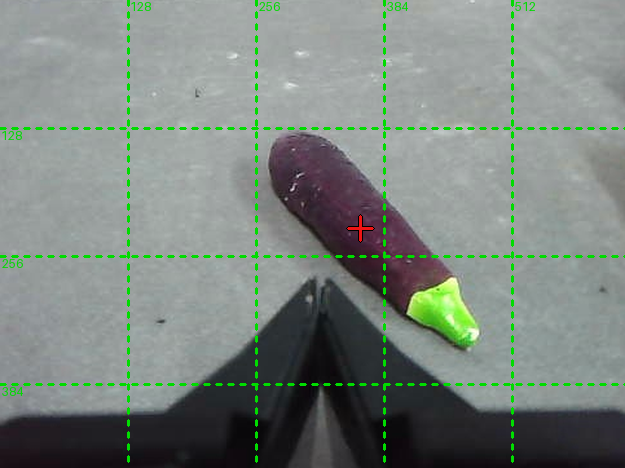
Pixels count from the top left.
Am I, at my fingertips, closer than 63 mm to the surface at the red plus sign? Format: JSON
{"answer": false}

